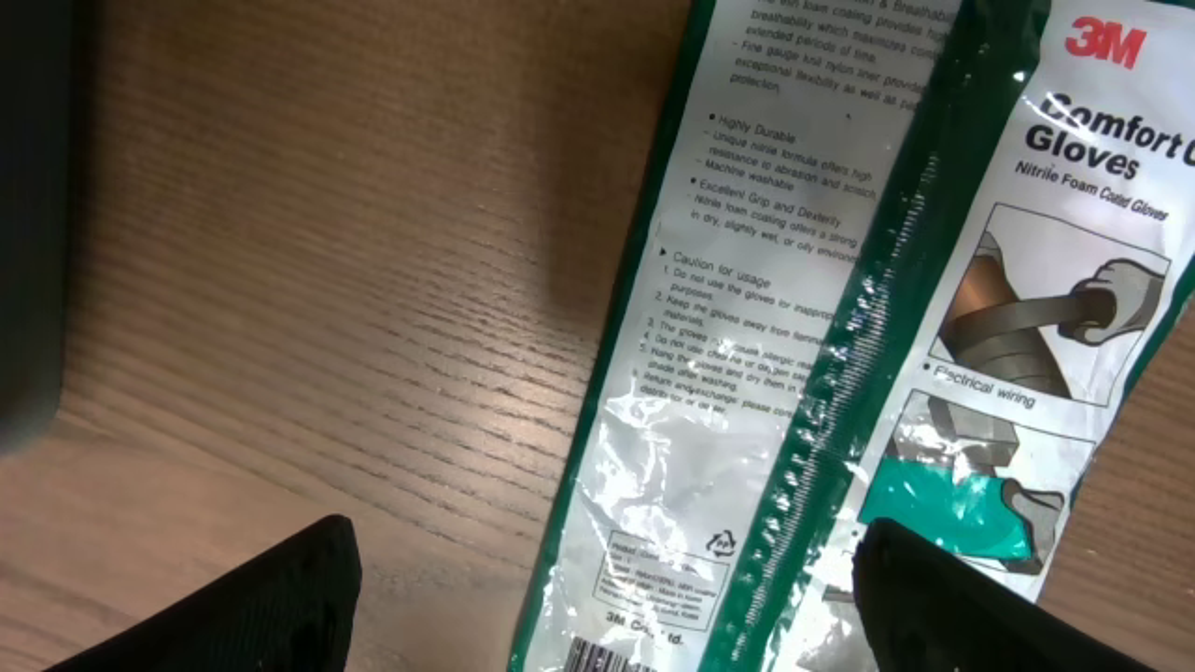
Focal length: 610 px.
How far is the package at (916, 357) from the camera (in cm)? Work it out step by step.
Actual size: about 12.7 cm
Endpoints: (621, 274), (1115, 413)
Size in pixels = sqrt((1115 - 621)^2 + (413 - 274)^2) = 513 px
Distance = focal length * actual size / size in pixels = 610 * 12.7 / 513 = 15.1 cm
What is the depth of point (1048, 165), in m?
0.133
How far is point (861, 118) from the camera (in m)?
0.135
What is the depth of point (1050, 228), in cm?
13.6
